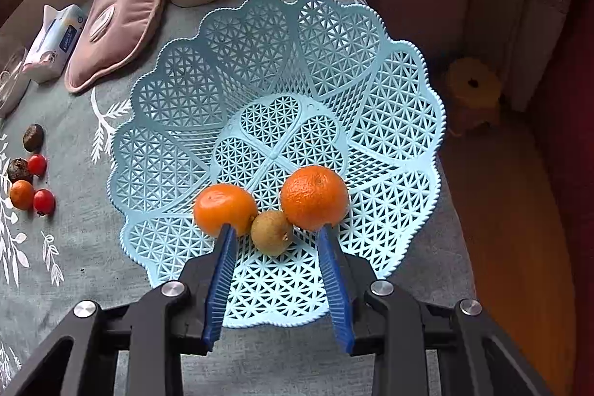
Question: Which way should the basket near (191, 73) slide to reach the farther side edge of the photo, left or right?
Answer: Right

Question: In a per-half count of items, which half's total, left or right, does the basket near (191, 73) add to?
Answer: Left

